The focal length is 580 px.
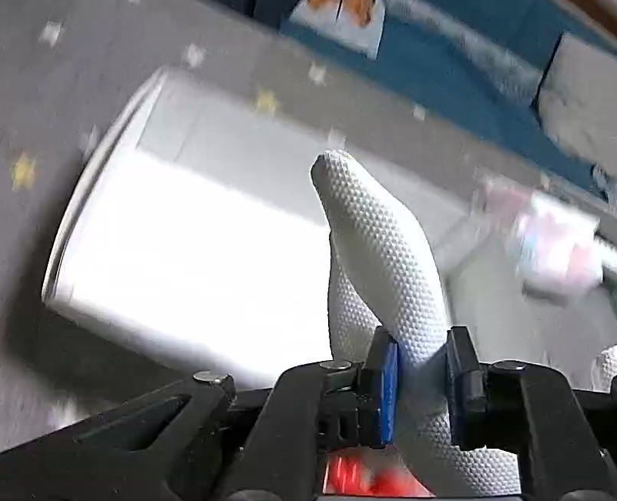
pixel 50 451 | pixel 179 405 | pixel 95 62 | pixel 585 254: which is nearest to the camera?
pixel 50 451

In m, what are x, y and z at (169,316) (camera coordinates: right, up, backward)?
(-0.081, -0.038, -0.324)

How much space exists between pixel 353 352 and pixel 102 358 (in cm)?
19.5

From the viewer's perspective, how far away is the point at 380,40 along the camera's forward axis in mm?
1633

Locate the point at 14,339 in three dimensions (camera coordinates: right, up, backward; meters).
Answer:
(-0.156, -0.048, -0.270)

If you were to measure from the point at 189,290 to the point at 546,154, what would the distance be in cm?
164.4

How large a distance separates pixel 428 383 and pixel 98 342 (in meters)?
0.22

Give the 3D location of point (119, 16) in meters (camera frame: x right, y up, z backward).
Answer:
(-0.190, 0.216, -0.496)

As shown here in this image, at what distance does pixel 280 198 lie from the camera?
41.2cm

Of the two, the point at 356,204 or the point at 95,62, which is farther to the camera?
the point at 95,62

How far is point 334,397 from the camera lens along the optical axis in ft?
0.35

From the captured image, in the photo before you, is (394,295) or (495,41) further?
(495,41)

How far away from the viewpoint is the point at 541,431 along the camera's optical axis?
0.256 ft

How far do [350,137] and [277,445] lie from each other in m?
0.49

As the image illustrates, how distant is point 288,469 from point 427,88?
161.9 centimetres

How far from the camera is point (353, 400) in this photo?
0.11m

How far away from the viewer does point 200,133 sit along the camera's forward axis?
1.235 ft

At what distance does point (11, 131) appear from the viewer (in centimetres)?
35.1

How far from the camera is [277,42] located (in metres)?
0.61

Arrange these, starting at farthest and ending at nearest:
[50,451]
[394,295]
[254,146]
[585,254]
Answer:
[585,254] > [254,146] > [394,295] > [50,451]

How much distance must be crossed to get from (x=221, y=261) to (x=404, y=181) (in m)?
0.14

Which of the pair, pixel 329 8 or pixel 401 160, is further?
pixel 329 8

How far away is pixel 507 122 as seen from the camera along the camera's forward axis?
5.657ft
